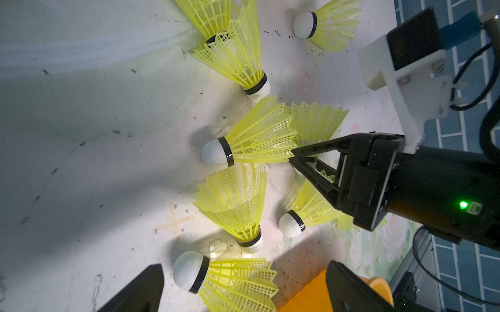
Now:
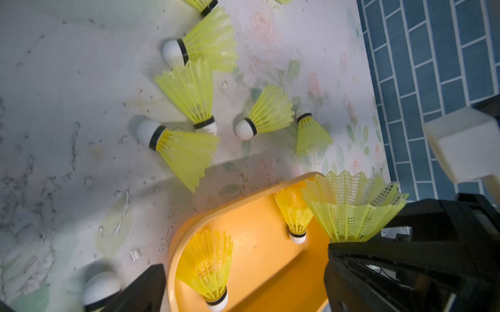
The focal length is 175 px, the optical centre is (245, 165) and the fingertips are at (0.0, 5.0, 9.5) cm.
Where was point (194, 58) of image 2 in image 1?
[240, 156]
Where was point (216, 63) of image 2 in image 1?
[267, 157]
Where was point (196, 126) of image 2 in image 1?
[241, 244]
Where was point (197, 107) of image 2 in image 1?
[242, 223]
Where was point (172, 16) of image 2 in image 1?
[211, 99]
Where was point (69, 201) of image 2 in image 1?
out of view
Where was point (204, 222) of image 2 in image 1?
out of view
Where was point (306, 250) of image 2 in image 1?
out of view
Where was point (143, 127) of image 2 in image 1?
[184, 270]
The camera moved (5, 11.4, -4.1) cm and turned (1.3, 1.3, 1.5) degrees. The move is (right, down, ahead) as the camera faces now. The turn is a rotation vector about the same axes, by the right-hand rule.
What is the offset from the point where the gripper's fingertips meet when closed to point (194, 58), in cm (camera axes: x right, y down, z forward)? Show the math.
Match in image 1: (240, 156)
Lens distortion: small
Corrected for the turn = (240, 156) rotated by (-1.3, -1.3, -1.5) degrees = (236, 160)
Disparity in y = 160 - 58 = 102 px
Pixels from centre = 160 - 165 = -5 px
Depth = (focal length * move down - pixels from centre * move ahead) / disparity = (175 * 11.4 - (-5) * (-4.1)) / 102 = (1995 - 20.5) / 102 = 1974.5 / 102 = 19.4 cm
Right of the camera ~ -5.6 cm
Down from the camera ~ -11.2 cm
Offset = (right, down, depth) - fingertips = (-5.6, -11.2, 19.4) - (0.0, 5.0, 9.5) = (-5.6, -16.2, 9.9) cm
Between the fingers? no
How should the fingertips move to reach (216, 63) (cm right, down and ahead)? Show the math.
Match in image 1: (267, 157)
Lens distortion: small
Corrected for the turn = (267, 157) rotated by (-1.3, -1.3, -1.5) degrees = (263, 160)
Disparity in y = 160 - 63 = 97 px
Pixels from centre = 160 - 165 = -5 px
Depth = (focal length * move down - pixels from centre * move ahead) / disparity = (175 * 11.4 - (-5) * (-4.1)) / 97 = (1995 - 20.5) / 97 = 1974.5 / 97 = 20.4 cm
Right of the camera ~ -3.3 cm
Down from the camera ~ -11.1 cm
Offset = (right, down, depth) - fingertips = (-3.3, -11.1, 20.4) - (0.0, 5.0, 9.5) = (-3.3, -16.1, 10.9) cm
Between the fingers? no
